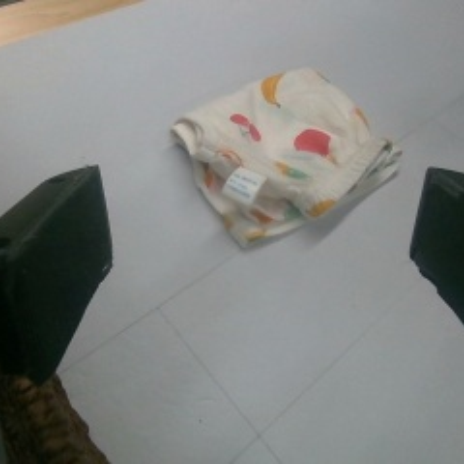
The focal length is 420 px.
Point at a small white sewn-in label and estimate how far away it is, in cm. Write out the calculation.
Pixel: (244, 182)
Endpoints: (228, 177), (257, 193)
Apparent size = √((257 − 228)² + (193 − 177)²) = 33 px
Real size ≈ 2.1 cm
Distance from the camera = focal length × real size / apparent size = 420 × 2.1 / 33 = 26.7 cm
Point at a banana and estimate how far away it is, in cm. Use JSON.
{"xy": [269, 82], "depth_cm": 35.8}
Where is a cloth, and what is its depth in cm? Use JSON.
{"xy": [290, 159], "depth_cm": 31.7}
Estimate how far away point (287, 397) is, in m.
0.232
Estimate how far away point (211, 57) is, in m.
0.401
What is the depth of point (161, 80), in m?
0.374
